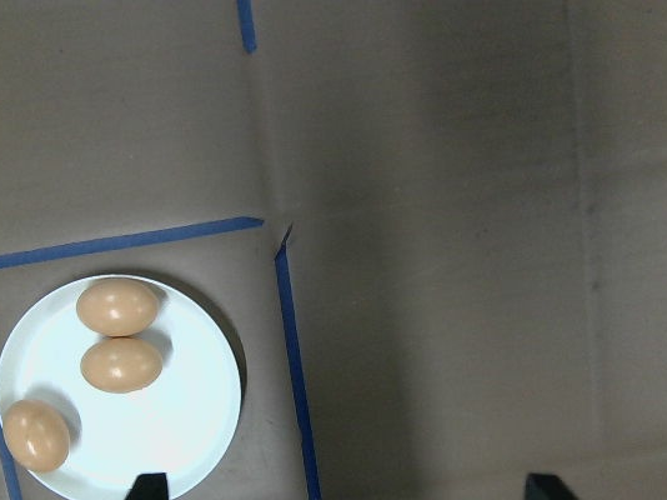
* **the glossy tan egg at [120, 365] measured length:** 5.6 centimeters
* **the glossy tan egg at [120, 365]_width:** 3.8 centimeters
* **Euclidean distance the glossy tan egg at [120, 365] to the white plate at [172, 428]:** 7.8 centimeters
